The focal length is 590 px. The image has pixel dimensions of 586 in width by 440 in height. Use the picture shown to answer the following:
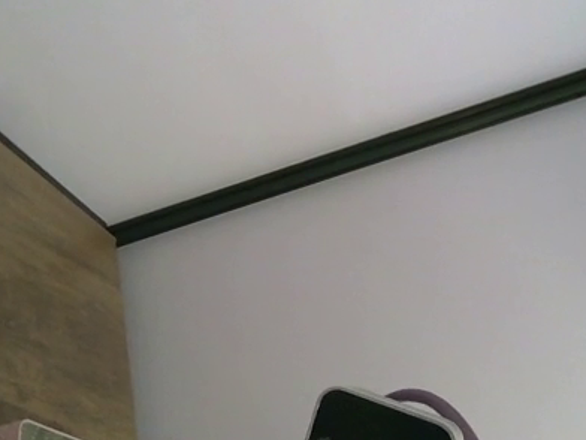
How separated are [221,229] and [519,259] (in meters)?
0.446

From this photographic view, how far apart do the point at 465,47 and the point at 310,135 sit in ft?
0.786

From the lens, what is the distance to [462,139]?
36.47 inches

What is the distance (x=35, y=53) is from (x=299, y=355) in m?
0.513

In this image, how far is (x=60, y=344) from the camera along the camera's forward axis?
652 mm

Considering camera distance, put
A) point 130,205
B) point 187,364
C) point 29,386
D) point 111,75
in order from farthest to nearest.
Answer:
point 130,205 → point 187,364 → point 111,75 → point 29,386

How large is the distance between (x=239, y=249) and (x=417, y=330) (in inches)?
11.78

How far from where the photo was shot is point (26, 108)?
69.0 cm

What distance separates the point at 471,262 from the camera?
83.8 centimetres

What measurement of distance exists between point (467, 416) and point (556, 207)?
0.322m

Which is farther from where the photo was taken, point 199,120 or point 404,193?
point 404,193

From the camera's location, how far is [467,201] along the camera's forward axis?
2.891 feet

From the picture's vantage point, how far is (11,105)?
0.682 m

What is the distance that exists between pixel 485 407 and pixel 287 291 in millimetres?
314

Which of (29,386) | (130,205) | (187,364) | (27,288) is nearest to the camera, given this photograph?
(29,386)

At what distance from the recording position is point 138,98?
0.728m

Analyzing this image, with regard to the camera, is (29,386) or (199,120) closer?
(29,386)

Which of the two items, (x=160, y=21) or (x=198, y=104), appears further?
(x=198, y=104)

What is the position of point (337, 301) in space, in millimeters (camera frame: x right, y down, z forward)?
(63, 119, 854)

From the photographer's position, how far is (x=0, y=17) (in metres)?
0.580

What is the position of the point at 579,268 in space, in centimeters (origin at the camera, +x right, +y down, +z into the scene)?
(38.2, 6.6, 80.5)

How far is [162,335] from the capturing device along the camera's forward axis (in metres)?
0.883

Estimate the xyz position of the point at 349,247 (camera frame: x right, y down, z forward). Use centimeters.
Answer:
(8.3, 4.3, 88.9)
